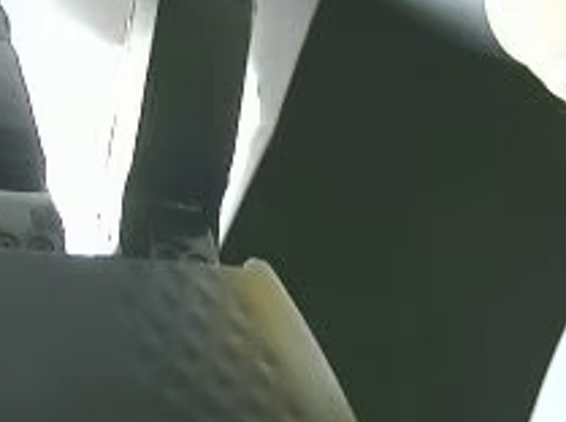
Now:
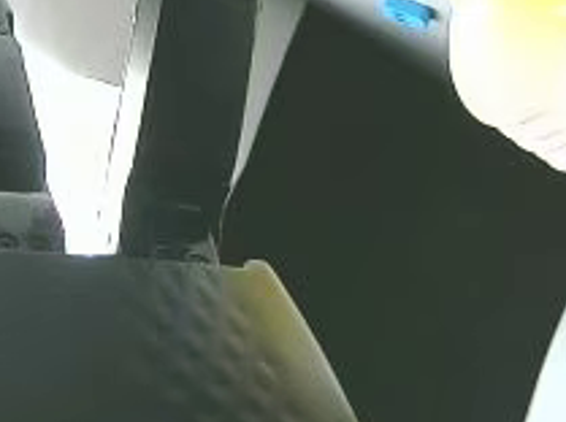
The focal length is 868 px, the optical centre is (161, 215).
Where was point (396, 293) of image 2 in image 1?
[425, 261]
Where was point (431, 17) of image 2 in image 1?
out of view
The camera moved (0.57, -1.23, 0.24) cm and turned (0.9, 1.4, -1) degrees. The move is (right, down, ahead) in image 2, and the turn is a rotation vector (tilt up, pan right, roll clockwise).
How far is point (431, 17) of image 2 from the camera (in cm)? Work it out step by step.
Match in image 1: out of view, so can't triangulate
Depth ≈ 47.1 cm
